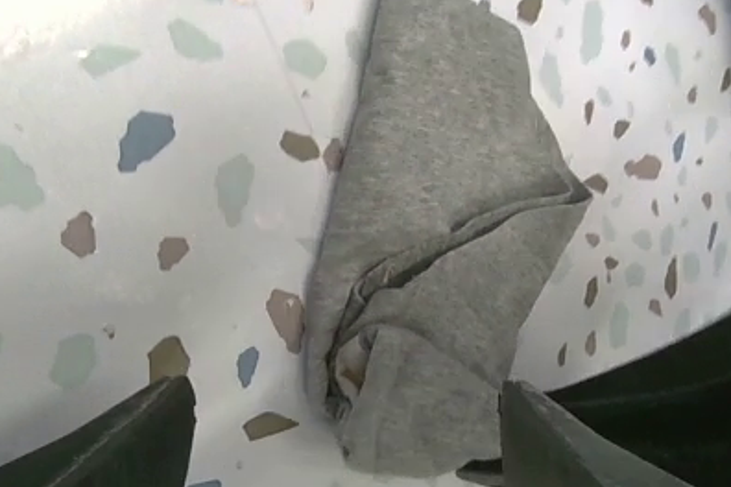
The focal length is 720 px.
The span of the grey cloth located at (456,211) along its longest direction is 16.1 cm.
